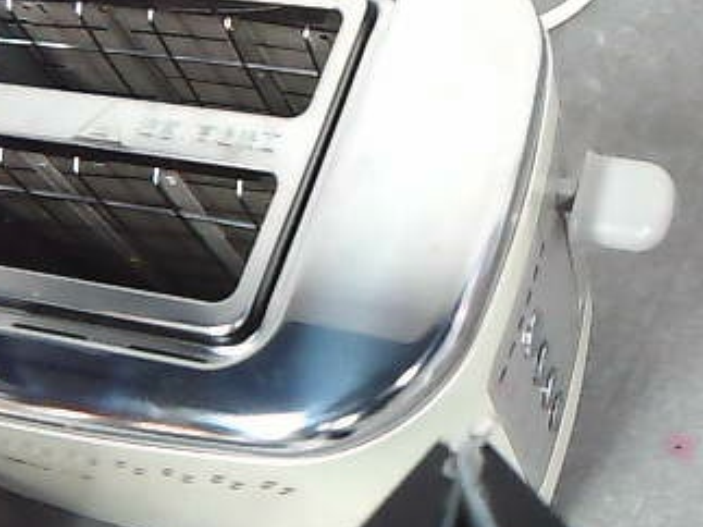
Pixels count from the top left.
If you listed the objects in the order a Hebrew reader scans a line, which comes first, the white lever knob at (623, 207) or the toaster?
The white lever knob.
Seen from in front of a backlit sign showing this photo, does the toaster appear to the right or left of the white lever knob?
Left.
